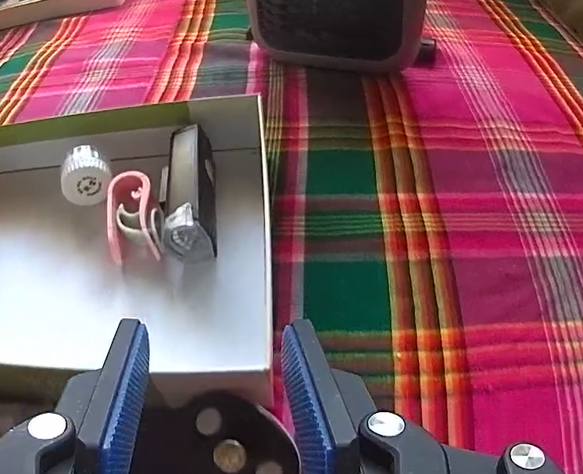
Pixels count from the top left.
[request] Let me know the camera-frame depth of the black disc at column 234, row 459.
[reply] Roughly 13.4 centimeters from the viewpoint.
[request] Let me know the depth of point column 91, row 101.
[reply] Roughly 30.2 centimeters from the viewpoint.
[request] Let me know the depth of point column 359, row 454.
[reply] Roughly 7.8 centimeters from the viewpoint.
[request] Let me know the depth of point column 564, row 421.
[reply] Roughly 15.9 centimeters from the viewpoint.
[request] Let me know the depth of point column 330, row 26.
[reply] Roughly 27.9 centimeters from the viewpoint.
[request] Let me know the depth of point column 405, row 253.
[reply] Roughly 21.4 centimeters from the viewpoint.
